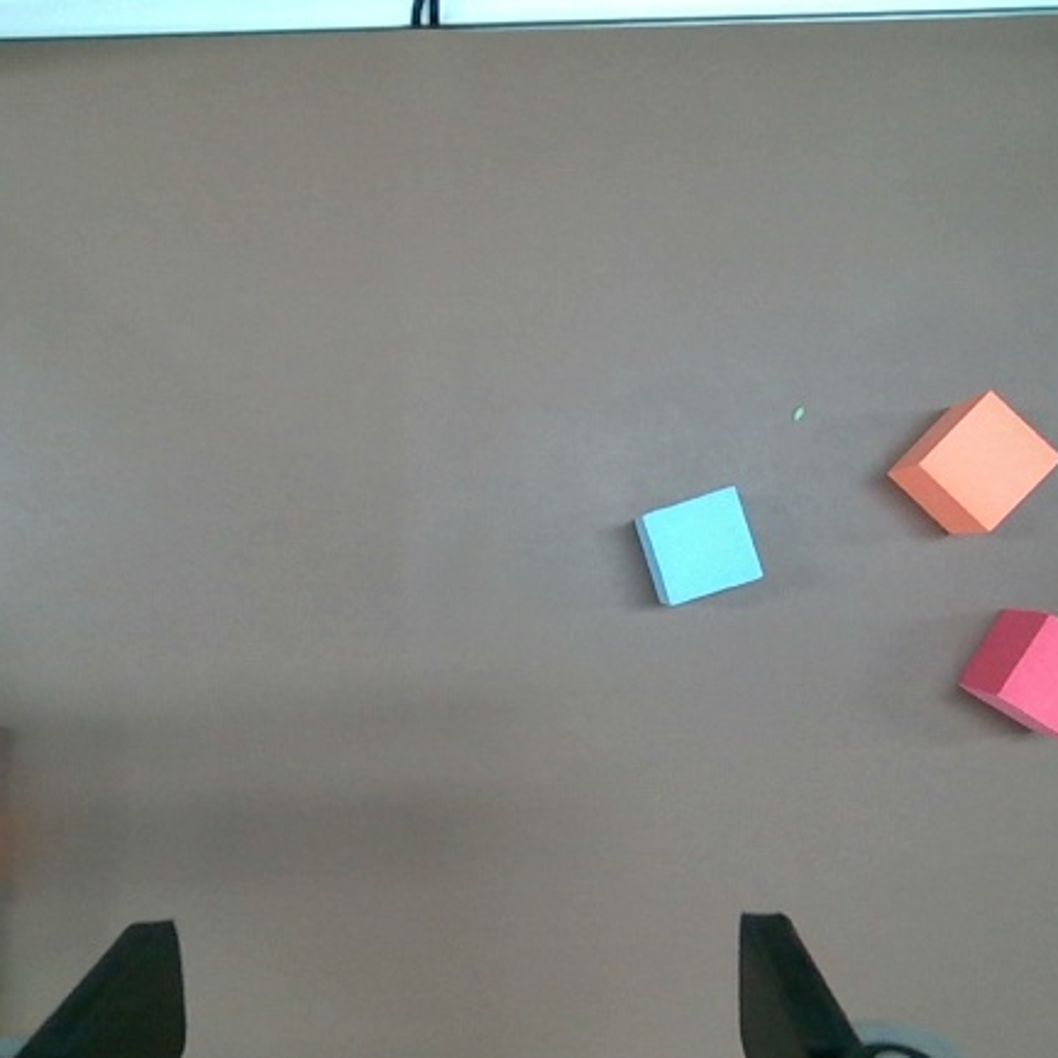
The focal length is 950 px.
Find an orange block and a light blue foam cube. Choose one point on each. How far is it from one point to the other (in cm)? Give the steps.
Orange block: pixel (971, 470), depth ≈ 56.4 cm
Light blue foam cube: pixel (700, 548), depth ≈ 56.7 cm
Gap across the image ≈ 16.9 cm
Depth gap = 56.7 - 56.4 = 0.3 cm
Total distance = sqrt(gap across the image^2 + depth gap^2) = sqrt(16.9^2 + 0.3^2) = 16.9 cm
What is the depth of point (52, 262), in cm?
64.1
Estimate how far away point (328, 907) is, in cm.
64.4
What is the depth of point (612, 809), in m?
0.636
